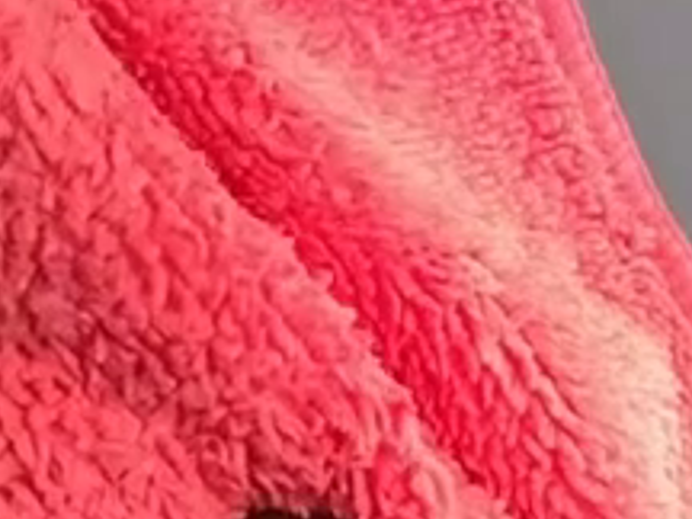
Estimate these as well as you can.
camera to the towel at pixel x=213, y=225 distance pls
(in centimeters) I'd say 11.4 cm.
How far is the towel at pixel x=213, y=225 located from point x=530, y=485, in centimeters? It comes to 5.1 cm.
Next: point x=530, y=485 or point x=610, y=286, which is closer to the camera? That's point x=530, y=485.
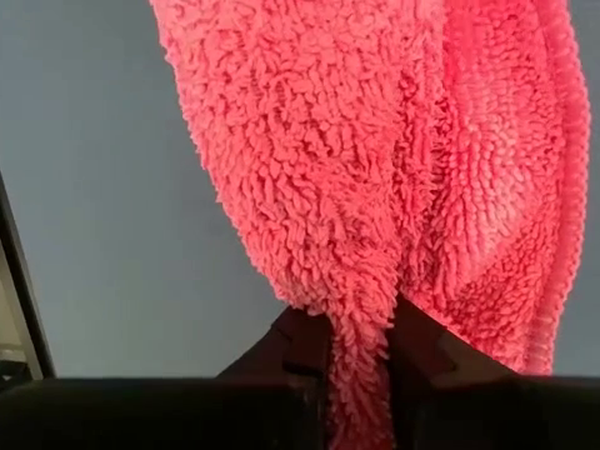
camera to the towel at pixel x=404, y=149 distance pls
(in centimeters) I'd say 9.3 cm.
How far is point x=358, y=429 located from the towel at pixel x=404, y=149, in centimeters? It comes to 6.1 cm.
